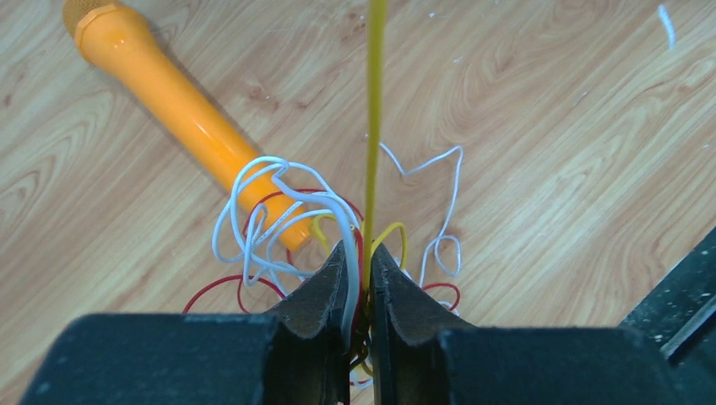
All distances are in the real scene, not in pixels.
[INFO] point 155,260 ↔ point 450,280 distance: 211 mm.
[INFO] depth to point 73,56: 289 mm.
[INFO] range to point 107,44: 240 mm.
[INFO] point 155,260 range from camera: 265 mm.
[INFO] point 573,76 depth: 252 mm.
